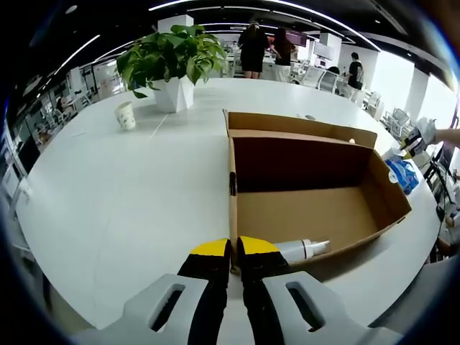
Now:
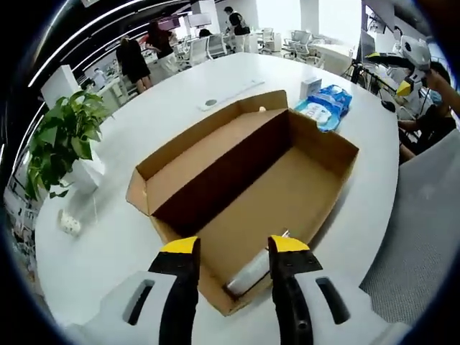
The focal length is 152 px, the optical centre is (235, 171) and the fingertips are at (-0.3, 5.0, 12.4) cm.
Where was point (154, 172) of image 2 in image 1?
[240, 128]
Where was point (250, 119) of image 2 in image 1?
[340, 141]
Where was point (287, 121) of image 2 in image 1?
[367, 158]
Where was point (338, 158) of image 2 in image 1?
[389, 212]
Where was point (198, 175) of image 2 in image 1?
[282, 138]
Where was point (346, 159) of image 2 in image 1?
[394, 215]
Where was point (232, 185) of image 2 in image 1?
[298, 177]
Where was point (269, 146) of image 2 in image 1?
[344, 168]
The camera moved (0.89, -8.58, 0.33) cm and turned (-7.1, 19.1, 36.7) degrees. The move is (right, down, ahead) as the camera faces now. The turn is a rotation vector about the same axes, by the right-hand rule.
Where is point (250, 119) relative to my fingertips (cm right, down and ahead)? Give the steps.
Match in image 1: (340, 141)
Lens distortion: too large to triangulate
Depth by eye ≈ 29.3 cm
Right of the camera ≈ 3.0 cm
Down from the camera ≈ -10.4 cm
Offset = (right, down, depth) − fingertips = (3.0, -10.4, 29.3) − (-0.3, 5.0, 12.4) = (3.3, -15.4, 16.9) cm
If I closed now, would that point be between the fingertips? no
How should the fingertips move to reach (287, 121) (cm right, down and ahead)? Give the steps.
Match in image 1: (367, 158)
Lens distortion: too large to triangulate
Depth by eye ≈ 26.8 cm
Right of the camera ≈ 9.9 cm
Down from the camera ≈ -9.6 cm
Offset = (right, down, depth) − fingertips = (9.9, -9.6, 26.8) − (-0.3, 5.0, 12.4) = (10.2, -14.6, 14.4) cm
If I closed now, would that point be between the fingertips? no
